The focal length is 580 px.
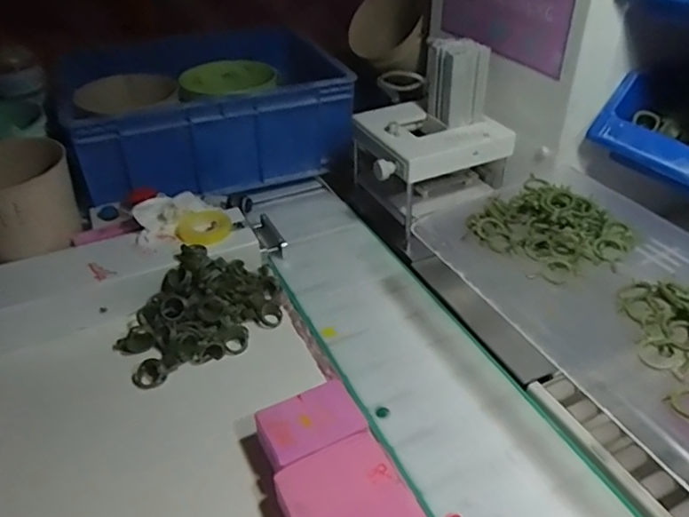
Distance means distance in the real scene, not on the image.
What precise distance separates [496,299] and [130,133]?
0.404 meters

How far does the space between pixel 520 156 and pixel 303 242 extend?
268mm

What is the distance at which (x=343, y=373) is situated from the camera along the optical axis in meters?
0.457

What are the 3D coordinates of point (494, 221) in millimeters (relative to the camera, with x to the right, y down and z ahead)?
(119, -29, 461)

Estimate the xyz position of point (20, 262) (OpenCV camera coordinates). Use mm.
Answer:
(-293, 4, 527)

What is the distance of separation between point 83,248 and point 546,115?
49.2 cm

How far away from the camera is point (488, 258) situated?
44.0 centimetres

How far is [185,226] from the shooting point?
21.49 inches

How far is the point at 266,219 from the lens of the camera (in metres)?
0.611

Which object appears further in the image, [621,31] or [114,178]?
[114,178]

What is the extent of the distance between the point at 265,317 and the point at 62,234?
8.24 inches

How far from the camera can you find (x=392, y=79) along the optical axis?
66.3 cm

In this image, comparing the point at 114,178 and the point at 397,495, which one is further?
the point at 114,178

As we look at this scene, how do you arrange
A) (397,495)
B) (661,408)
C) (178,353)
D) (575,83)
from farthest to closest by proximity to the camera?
(575,83) > (178,353) > (397,495) > (661,408)

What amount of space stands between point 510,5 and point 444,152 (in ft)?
0.529

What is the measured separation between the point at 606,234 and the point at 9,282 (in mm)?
493

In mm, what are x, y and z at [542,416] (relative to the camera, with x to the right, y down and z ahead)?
(148, 118, 437)

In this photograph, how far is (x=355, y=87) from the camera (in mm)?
692

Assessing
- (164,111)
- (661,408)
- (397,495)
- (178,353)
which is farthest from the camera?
(164,111)

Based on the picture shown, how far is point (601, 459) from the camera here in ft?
1.330

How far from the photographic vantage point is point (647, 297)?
0.378m

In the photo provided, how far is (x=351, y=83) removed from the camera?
68.4 cm

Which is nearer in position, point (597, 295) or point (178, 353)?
point (597, 295)
